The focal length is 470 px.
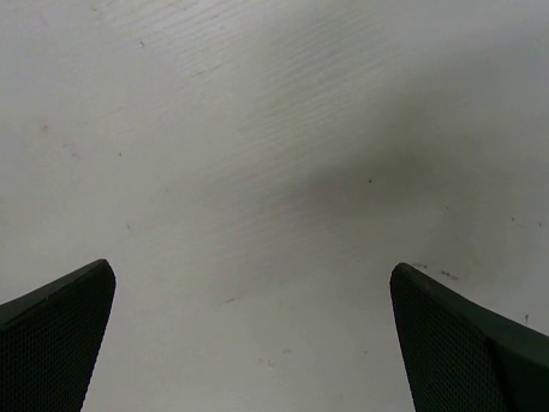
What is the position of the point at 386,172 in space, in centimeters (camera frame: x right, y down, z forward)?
(6.0, -1.8, 25.3)

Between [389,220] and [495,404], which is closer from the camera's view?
[495,404]

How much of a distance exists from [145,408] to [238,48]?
0.270m

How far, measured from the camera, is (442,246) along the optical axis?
0.266 meters

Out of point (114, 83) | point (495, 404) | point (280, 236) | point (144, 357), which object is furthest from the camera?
point (144, 357)

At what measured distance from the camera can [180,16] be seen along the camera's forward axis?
23.4 centimetres

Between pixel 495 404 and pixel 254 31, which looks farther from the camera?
pixel 254 31

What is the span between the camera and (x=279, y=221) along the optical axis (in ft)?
0.895

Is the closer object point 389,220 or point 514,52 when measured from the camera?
point 514,52

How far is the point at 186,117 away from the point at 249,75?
41 millimetres

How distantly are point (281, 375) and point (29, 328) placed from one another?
24.4cm

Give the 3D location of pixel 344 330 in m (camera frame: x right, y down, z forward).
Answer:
(0.044, 0.079, 0.298)

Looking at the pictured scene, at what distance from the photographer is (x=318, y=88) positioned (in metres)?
0.240

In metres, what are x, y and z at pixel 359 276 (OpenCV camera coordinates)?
(0.051, 0.042, 0.280)

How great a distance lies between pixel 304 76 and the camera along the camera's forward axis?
23.8cm

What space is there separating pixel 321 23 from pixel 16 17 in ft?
0.516

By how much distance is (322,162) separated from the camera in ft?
0.837

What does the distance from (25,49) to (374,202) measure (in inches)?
8.05

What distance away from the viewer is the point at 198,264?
0.957ft

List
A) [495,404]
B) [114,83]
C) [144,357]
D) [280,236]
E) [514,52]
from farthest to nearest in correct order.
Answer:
[144,357], [280,236], [114,83], [514,52], [495,404]

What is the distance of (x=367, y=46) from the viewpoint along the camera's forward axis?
0.751 feet

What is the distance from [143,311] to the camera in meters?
0.312

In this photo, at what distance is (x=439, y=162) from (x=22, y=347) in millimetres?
211
